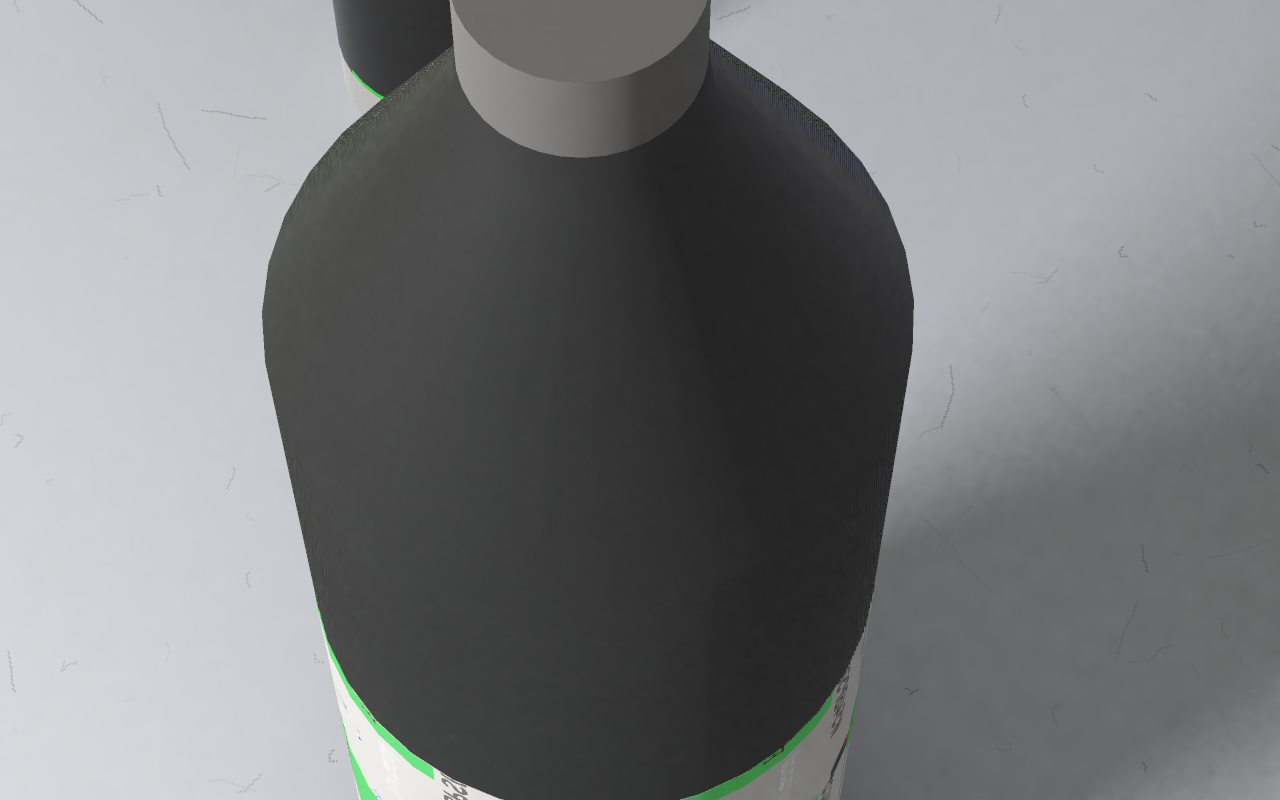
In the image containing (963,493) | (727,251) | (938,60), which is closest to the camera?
(727,251)

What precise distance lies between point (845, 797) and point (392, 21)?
0.612 feet

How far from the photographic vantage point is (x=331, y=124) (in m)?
0.72

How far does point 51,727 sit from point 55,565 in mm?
36

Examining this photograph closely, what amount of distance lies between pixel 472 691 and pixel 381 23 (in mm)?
260

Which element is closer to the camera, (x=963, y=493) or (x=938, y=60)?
(x=963, y=493)

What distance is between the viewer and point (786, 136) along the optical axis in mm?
408

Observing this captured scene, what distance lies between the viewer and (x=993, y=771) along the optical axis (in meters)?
0.65

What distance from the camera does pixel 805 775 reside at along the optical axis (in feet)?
1.68

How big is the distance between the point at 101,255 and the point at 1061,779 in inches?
9.32

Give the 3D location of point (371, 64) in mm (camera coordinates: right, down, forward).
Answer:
(-58, -72, 697)

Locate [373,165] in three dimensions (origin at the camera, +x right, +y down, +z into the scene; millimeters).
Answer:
(-34, -30, 408)

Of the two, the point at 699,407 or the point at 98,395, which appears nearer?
the point at 699,407

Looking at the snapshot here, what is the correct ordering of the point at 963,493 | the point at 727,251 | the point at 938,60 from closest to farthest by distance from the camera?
the point at 727,251, the point at 963,493, the point at 938,60

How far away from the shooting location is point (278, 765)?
0.65 m

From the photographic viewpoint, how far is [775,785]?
0.50 m

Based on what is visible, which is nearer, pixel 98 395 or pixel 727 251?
pixel 727 251

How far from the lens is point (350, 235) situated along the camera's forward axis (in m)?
0.41

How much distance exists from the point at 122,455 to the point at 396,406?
288mm

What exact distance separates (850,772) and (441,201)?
0.29m

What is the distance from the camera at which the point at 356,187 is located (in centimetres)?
41.2

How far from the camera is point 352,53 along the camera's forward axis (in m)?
0.70

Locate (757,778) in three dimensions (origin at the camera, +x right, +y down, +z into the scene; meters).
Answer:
(0.018, 0.058, 0.493)
